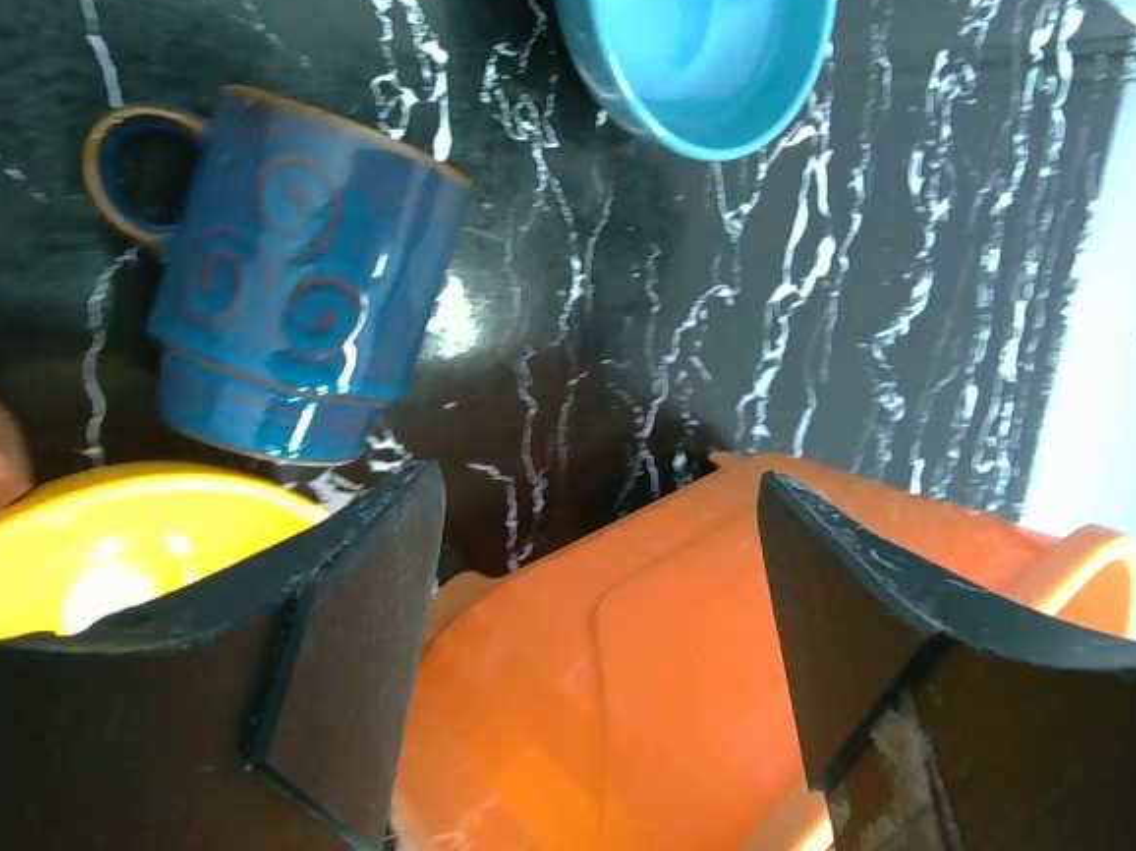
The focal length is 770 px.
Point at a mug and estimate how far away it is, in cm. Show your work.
Pixel: (307, 250)
Edge pixels: (191, 435), (300, 103)
Apparent size = √((300 - 191)² + (435 - 103)²) = 349 px
True size ≈ 8.0 cm
Depth = focal length × true size / apparent size = 770 × 8.0 / 349 = 17.7 cm
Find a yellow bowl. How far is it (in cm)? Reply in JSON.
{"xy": [103, 541], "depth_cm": 16.7}
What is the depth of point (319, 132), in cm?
16.6
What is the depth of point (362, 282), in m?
0.18
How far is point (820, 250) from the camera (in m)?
0.39
